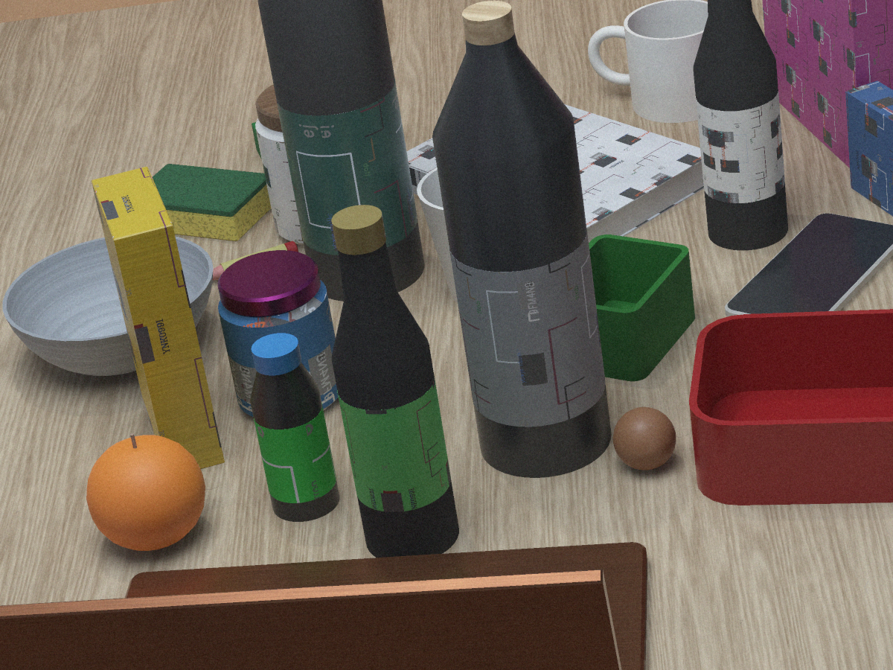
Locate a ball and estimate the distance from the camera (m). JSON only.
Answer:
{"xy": [644, 438], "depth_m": 1.532}

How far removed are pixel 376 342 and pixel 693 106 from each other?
630mm

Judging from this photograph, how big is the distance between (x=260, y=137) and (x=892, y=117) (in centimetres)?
47.9

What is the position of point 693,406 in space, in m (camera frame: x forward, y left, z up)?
(1.504, -0.155, -0.045)

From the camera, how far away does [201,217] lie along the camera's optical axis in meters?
1.910

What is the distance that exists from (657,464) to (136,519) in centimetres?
33.3

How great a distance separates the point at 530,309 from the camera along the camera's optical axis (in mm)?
1502

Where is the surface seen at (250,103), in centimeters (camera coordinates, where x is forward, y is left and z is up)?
(213.3, 17.4, 20.5)

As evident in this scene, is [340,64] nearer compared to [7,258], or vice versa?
[340,64]

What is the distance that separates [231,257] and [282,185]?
7.5 centimetres

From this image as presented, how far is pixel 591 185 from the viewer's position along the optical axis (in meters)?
1.855

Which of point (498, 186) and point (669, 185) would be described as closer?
point (498, 186)

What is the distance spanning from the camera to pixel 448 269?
5.764 feet

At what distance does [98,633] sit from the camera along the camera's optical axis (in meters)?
1.183

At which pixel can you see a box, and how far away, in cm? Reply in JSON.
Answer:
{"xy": [158, 313], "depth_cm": 156.6}

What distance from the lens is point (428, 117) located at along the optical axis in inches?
81.08

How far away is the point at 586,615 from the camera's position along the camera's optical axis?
3.792ft

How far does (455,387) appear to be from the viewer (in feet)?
5.501

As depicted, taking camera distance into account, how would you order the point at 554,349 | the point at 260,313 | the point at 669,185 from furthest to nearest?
the point at 669,185 → the point at 260,313 → the point at 554,349
